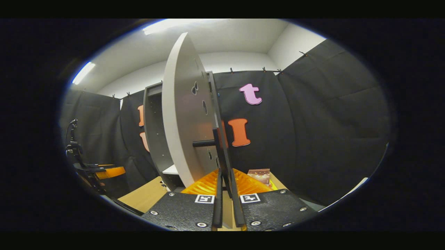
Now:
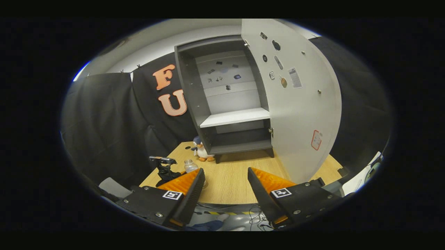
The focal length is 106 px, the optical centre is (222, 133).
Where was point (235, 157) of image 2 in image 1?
hidden
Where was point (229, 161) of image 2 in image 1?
hidden
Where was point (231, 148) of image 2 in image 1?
hidden
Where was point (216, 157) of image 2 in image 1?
hidden
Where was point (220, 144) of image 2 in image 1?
hidden
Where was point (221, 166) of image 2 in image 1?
hidden
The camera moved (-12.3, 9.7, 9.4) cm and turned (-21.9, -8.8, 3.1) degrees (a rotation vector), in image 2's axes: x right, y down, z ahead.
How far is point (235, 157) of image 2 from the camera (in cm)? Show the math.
Same point in image 1: hidden, so can't triangulate
Depth by eye ≈ 65.7 cm
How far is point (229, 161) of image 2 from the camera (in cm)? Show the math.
Same point in image 1: hidden, so can't triangulate
Depth by eye ≈ 63.3 cm
